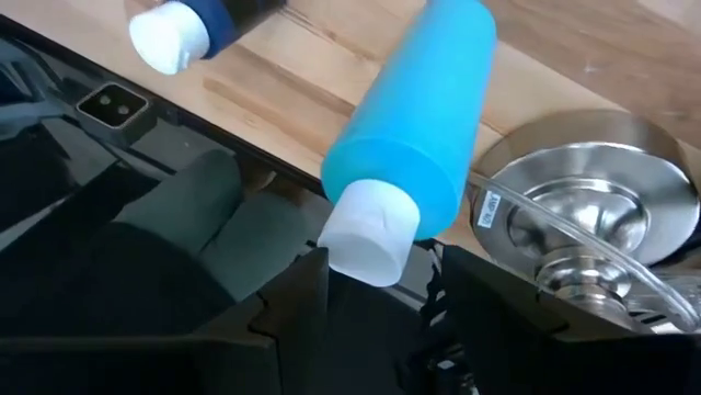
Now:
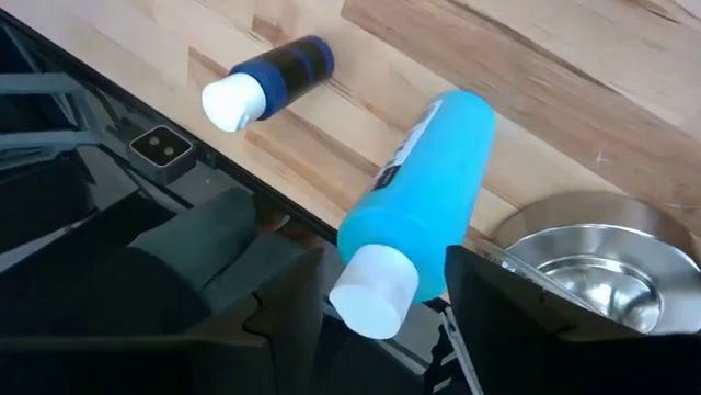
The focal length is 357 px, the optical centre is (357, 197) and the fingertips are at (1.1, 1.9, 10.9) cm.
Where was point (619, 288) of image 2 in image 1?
[606, 207]
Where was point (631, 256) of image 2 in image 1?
[619, 173]
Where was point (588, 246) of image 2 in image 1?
[576, 167]
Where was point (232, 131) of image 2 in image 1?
[174, 73]
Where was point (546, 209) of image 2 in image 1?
[532, 132]
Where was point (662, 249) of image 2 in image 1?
[651, 163]
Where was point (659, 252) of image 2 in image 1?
[648, 167]
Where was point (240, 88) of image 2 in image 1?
[173, 19]
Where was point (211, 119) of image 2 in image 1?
[147, 59]
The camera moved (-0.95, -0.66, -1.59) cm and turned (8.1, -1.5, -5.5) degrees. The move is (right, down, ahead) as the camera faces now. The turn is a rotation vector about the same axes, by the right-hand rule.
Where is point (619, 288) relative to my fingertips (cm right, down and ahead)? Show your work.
In image 1: (606, 207)
Lens distortion: small
With the camera's turn undone = (606, 207) rotated by (-8.1, 1.5, 5.5) degrees = (620, 284)
Shift in y = 284 - 288 = -4 px, too small to triangulate
Depth ≈ 20.5 cm
Right of the camera ≈ 15.2 cm
Down from the camera ≈ 5.3 cm
Offset = (right, down, depth) - fingertips = (15.2, 5.3, 20.5) - (1.1, 1.9, 10.9) = (14.1, 3.4, 9.6) cm
Between the fingers? no
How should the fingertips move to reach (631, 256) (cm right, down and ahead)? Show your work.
In image 1: (619, 173)
Lens distortion: small
With the camera's turn undone = (619, 173) rotated by (-8.1, 1.5, 5.5) degrees = (634, 250)
Shift in y = 250 - 256 = -6 px, too small to triangulate
Depth ≈ 20.1 cm
Right of the camera ≈ 15.6 cm
Down from the camera ≈ 3.4 cm
Offset = (right, down, depth) - fingertips = (15.6, 3.4, 20.1) - (1.1, 1.9, 10.9) = (14.5, 1.5, 9.2) cm
Between the fingers? no
